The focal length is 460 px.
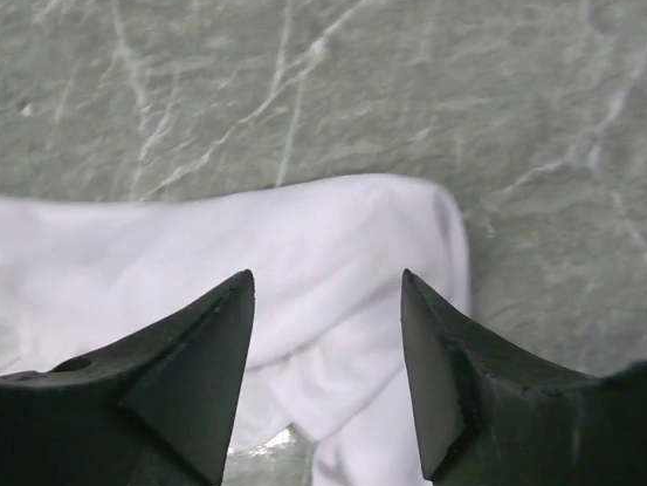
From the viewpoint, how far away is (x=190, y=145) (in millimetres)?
346

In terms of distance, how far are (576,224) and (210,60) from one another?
0.296 meters

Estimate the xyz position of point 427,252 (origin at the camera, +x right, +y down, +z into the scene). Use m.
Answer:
(0.063, 0.006, 0.277)

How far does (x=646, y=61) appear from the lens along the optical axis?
1.046ft

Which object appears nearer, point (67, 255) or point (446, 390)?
point (446, 390)

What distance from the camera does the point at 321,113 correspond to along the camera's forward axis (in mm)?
339

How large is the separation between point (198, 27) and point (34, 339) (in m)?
0.256

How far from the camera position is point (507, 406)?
5.1 cm

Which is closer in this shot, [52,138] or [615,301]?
[615,301]

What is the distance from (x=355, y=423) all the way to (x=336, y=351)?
0.137ft

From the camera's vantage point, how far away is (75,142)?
35.6 cm

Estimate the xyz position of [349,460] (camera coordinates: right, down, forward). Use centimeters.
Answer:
(1.5, 12.5, 26.6)

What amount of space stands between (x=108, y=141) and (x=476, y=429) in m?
0.359

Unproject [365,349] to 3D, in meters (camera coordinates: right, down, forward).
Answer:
(0.024, 0.061, 0.264)

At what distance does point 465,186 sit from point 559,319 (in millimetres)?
110

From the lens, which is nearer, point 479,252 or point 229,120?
point 479,252

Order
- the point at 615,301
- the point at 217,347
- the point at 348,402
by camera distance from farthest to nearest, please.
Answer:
the point at 615,301 > the point at 348,402 > the point at 217,347

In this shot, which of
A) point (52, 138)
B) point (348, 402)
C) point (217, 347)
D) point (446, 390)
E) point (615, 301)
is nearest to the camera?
point (446, 390)

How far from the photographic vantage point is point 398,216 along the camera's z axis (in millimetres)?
277

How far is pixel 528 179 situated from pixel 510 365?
0.907 feet

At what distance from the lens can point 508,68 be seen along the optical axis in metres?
0.328

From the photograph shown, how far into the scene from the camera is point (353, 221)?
0.275 meters

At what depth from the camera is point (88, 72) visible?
0.362m
